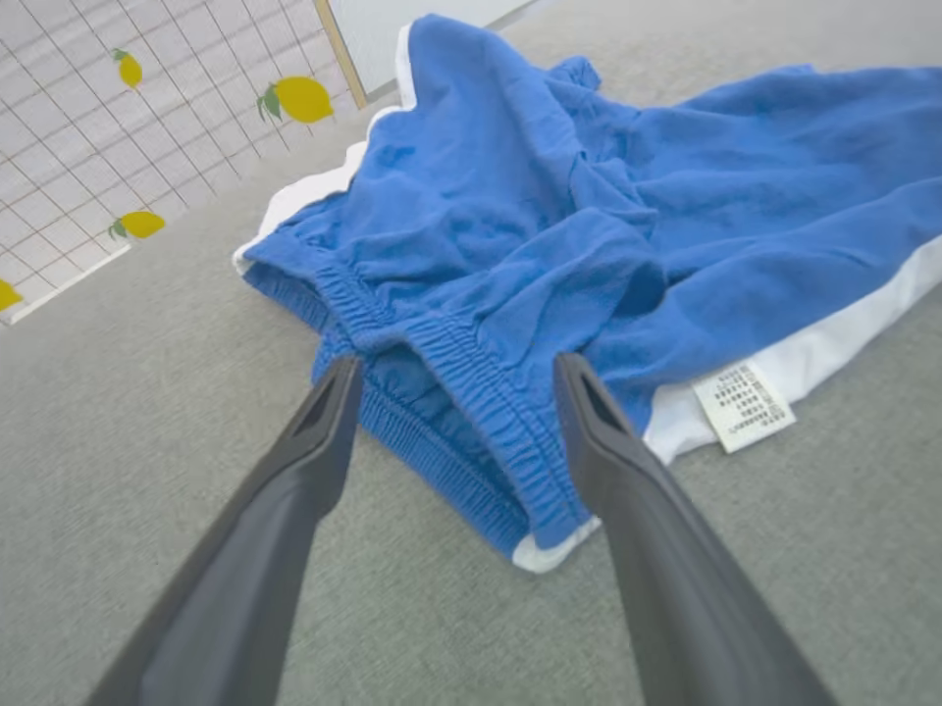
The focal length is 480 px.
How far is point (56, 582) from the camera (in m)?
0.185
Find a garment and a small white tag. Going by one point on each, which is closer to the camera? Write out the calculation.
Garment: at (787, 207), depth ≈ 19.4 cm
Small white tag: at (748, 410), depth ≈ 15.7 cm
Comparison: 15.7 < 19.4
Closer: small white tag
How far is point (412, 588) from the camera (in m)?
0.153
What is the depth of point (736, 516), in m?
0.145
